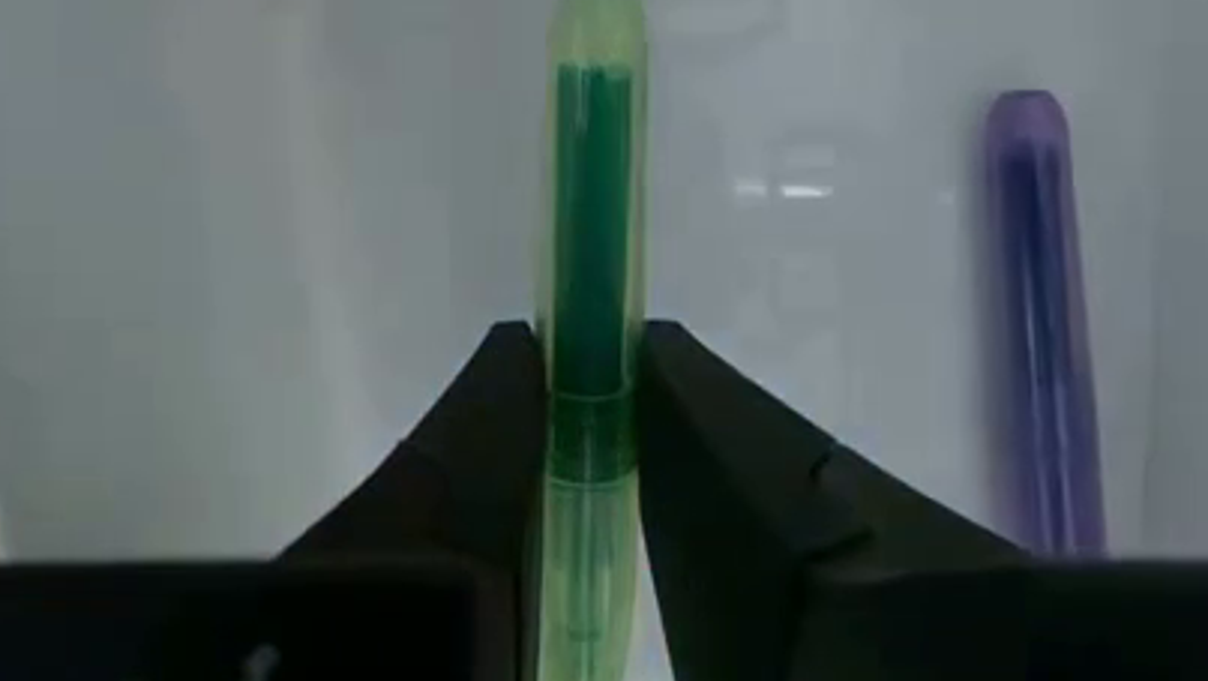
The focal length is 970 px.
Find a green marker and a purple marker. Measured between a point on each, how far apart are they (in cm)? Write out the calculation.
Green marker: at (595, 172), depth ~ 9.9 cm
Purple marker: at (1038, 319), depth ~ 14.0 cm
Difference in the image plane ~ 7.1 cm
Depth difference = 14.0 - 9.9 = 4.1 cm
Distance = sqrt(difference in the image plane**2 + depth difference**2) = sqrt(7.1**2 + 4.1**2) = 8.2 cm
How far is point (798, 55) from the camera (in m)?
0.135
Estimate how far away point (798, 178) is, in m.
0.139
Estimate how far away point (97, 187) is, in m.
0.145
